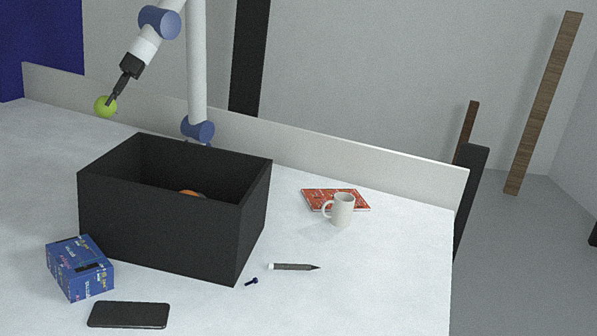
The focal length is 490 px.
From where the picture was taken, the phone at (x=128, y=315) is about 104.3 centimetres away.
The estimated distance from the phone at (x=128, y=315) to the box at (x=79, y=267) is 15.5 centimetres.
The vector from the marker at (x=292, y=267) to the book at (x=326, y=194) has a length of 45.8 centimetres.
